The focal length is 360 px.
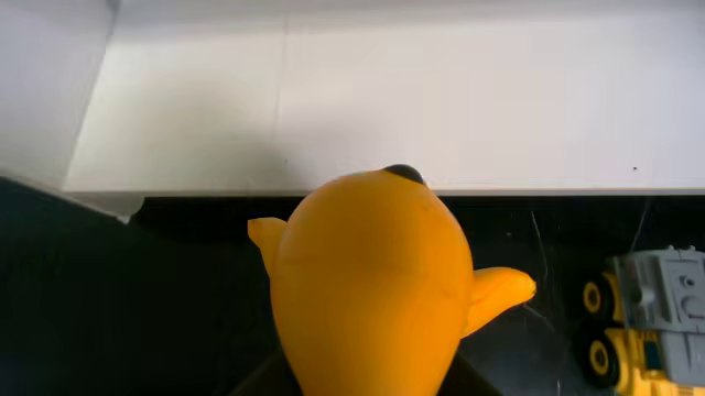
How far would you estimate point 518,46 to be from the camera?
0.257 meters

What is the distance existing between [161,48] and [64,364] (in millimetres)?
289

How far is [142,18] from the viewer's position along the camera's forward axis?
317 millimetres

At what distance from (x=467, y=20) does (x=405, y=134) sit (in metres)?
0.109

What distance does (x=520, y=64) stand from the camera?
25.2cm

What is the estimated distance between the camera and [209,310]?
0.314 m

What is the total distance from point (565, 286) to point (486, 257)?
64 millimetres

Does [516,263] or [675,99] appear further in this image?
[516,263]

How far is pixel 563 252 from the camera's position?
29.5cm

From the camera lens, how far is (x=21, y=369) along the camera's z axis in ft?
1.036

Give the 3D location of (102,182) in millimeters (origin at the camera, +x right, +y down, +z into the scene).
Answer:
(-182, -13, 267)

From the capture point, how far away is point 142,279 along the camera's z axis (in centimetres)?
33.2

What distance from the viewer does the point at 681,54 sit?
0.239 meters

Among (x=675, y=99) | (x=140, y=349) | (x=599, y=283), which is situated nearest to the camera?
(x=675, y=99)

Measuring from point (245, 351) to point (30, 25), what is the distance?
0.292 meters

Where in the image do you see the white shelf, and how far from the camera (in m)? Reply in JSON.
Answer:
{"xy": [364, 121], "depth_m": 0.253}

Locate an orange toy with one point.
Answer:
[369, 287]

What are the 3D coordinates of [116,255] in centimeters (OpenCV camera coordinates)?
(-22.2, 5.5, 34.4)

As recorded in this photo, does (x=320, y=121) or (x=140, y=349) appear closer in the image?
(x=320, y=121)
